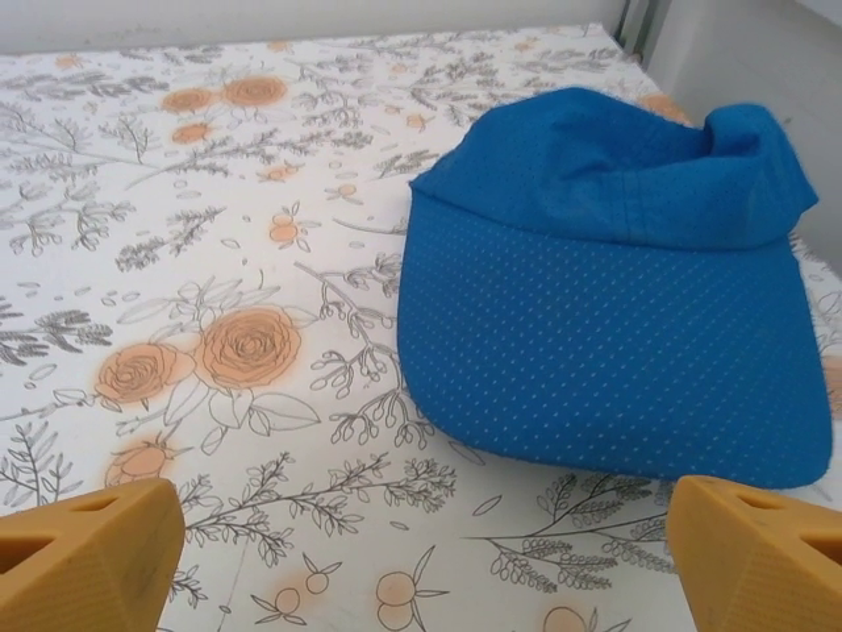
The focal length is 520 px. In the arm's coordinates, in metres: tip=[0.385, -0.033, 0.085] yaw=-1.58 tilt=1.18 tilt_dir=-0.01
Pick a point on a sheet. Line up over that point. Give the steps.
Sheet: pixel (205, 198)
Where the gripper would land: (423, 598)
Gap right in the picture ≈ -0.109 m
Gap up in the picture ≈ 0.178 m
Picture right, in the arm's axes = (cos(yaw), sin(yaw)) = (cos(-1.58), sin(-1.58)) = (-0.009, -1.000)
Picture up, in the arm's axes = (-sin(yaw), cos(yaw)) = (1.000, -0.009)
Move = gap right × picture right + gap up × picture up = -0.109 × (-0.009, -1.000) + 0.178 × (1.000, -0.009) = (0.179, 0.107) m
New position = tip + move = (0.385, -0.033) + (0.179, 0.107) = (0.564, 0.074) m
Length of the move = √(0.179² + 0.107²) = 0.209 m
Lined up already (within 0.02 m)? 0.209 ≥ 0.02, so no
